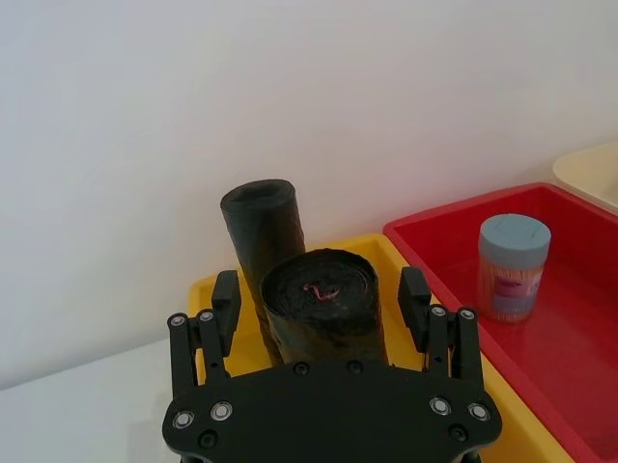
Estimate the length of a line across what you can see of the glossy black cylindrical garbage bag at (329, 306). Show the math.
True size ≈ 4.2 cm
Edge pixels: (267, 313), (378, 301)
Size in pixels = √((378 − 267)² + (313 − 301)²) = 112 px
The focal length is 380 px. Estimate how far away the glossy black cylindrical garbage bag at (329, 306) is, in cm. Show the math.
Depth = focal length × true size ÷ size in pixels = 380 × 4.2 ÷ 112 = 14.2 cm
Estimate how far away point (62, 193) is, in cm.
27.9
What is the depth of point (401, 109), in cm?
33.8
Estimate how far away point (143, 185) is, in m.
0.297
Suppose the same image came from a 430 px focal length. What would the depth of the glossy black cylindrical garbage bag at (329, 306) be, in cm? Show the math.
Depth = focal length × true size ÷ size in pixels = 430 × 4.2 ÷ 112 = 16.1 cm
